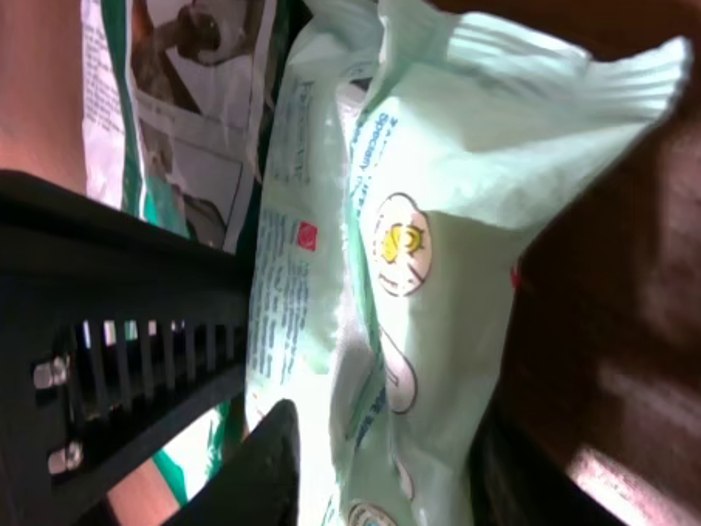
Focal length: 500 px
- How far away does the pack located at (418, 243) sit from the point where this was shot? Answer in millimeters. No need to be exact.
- Looks like 74 millimeters.
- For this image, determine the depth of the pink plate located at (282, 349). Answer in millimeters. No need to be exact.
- The camera can't see the pink plate from here.
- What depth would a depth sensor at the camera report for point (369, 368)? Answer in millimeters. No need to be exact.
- Roughly 91 millimeters from the viewpoint.
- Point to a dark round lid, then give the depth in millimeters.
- I can't tell, because I don't see any dark round lid.
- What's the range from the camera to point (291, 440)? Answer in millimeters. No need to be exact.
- 88 millimeters from the camera.
